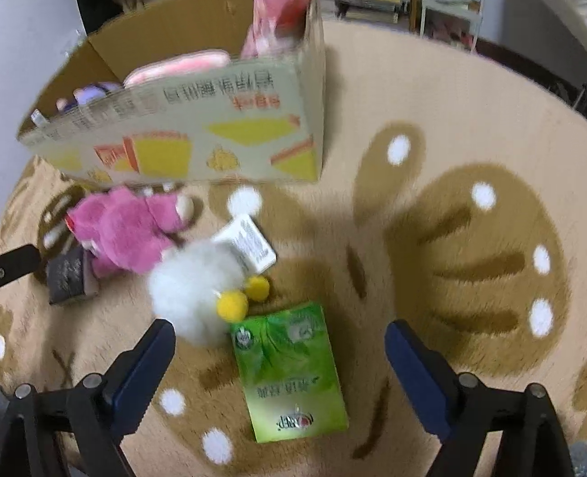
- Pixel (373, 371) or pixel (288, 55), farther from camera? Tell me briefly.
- Farther: pixel (373, 371)
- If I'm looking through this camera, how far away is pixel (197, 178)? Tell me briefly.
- 20.5 cm or so.
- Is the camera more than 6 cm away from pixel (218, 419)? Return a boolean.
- true
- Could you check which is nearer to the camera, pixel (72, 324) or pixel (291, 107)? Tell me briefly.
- pixel (291, 107)
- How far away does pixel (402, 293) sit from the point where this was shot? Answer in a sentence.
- Its depth is about 16.3 cm.
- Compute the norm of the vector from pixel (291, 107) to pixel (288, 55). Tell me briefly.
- Approximately 3.0 cm.
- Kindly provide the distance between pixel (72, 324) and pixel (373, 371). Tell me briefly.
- Roughly 26.0 cm.
